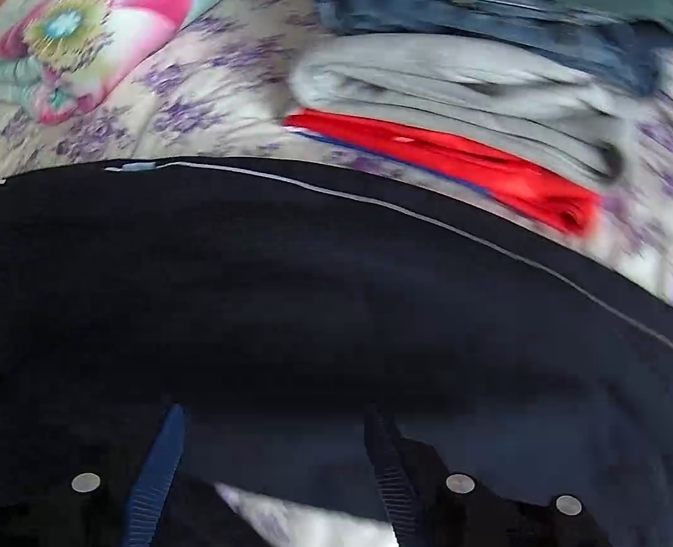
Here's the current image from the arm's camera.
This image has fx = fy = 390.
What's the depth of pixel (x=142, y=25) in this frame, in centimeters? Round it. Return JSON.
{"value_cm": 27}

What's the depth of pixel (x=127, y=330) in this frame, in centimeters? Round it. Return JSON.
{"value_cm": 18}

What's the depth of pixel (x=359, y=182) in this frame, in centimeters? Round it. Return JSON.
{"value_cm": 22}

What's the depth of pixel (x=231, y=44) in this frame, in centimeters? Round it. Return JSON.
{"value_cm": 32}

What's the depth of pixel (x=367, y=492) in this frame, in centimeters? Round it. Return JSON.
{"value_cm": 15}

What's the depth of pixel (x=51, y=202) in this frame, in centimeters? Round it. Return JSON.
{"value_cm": 22}

